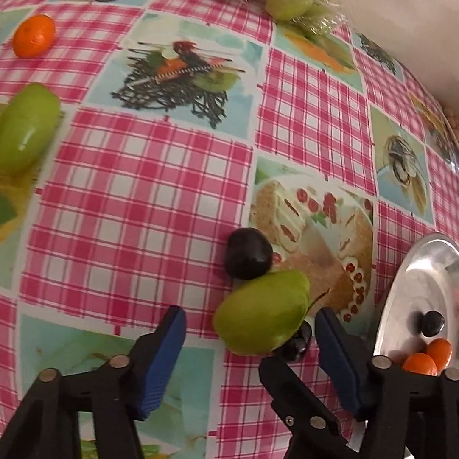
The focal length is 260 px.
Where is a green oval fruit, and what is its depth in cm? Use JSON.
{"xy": [257, 318], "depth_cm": 11.6}
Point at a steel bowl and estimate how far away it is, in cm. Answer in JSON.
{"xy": [434, 275], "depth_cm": 23.6}
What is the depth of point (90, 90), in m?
0.129
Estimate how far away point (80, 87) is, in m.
0.126
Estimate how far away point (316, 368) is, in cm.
16.2
